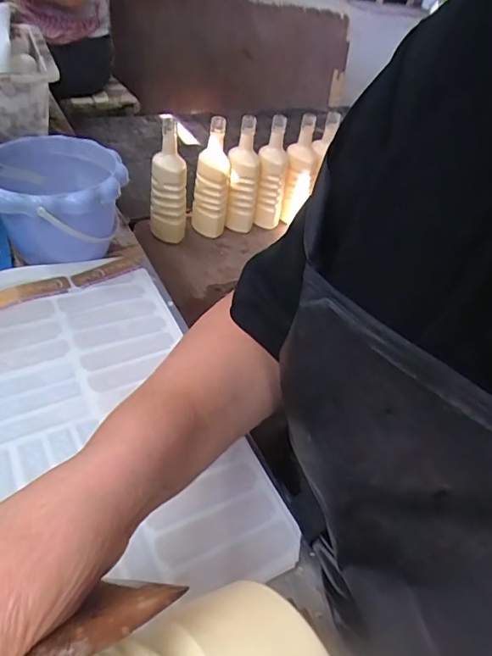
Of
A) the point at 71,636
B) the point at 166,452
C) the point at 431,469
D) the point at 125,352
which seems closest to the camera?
the point at 71,636

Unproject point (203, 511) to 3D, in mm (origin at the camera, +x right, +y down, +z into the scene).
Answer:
(-33, 143, 381)

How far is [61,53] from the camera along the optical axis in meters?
2.090

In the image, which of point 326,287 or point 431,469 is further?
point 326,287

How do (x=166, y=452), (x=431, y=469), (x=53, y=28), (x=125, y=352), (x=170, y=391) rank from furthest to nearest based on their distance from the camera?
(x=53, y=28), (x=125, y=352), (x=170, y=391), (x=166, y=452), (x=431, y=469)

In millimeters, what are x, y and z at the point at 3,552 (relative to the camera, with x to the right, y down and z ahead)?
(-93, 86, 187)

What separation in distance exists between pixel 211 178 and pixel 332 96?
190.0 centimetres

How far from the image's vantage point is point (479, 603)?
0.219 meters

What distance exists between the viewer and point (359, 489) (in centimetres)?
25.7

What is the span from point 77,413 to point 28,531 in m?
0.254

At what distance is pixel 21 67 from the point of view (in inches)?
35.50

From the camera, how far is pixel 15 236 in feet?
1.808

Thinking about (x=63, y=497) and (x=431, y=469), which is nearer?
(x=63, y=497)

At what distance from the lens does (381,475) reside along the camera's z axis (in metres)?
0.245

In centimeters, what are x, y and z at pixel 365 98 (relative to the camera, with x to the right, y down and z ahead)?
(6.9, -13.3, 28.4)

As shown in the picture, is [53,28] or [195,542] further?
[53,28]

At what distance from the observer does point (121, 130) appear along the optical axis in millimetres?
1751

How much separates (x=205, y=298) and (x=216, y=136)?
0.368m

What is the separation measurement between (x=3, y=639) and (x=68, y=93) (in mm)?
2377

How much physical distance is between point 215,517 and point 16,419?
0.195m

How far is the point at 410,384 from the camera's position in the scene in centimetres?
22.6

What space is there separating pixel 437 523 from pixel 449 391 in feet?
0.218

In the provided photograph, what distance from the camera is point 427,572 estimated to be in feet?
0.779
